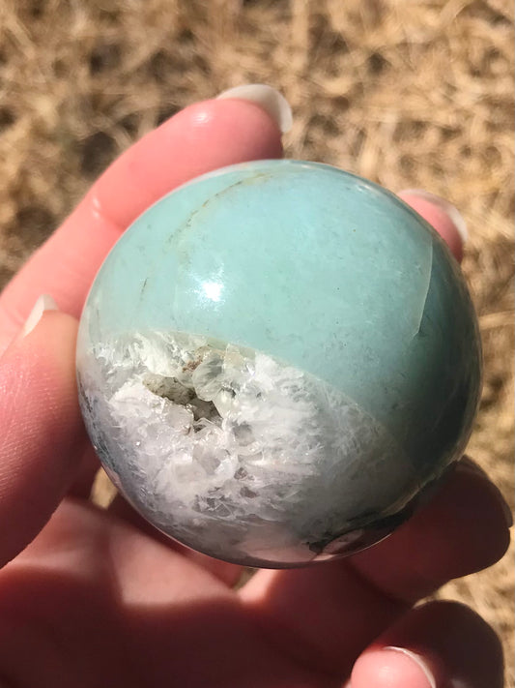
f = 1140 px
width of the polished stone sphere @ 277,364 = 0.055 metres.
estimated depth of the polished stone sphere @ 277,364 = 0.150 metres.
